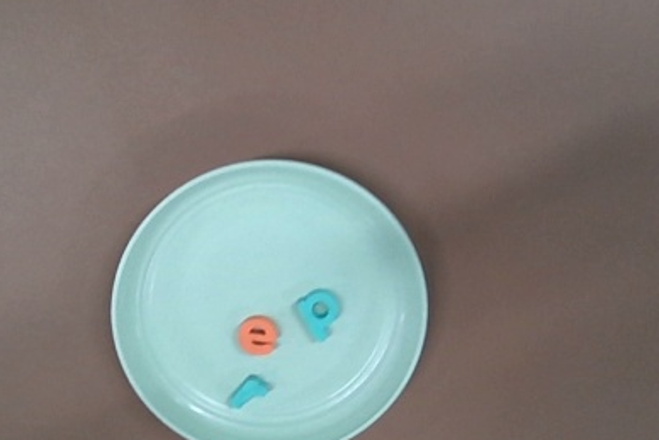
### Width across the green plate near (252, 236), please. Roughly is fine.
20cm

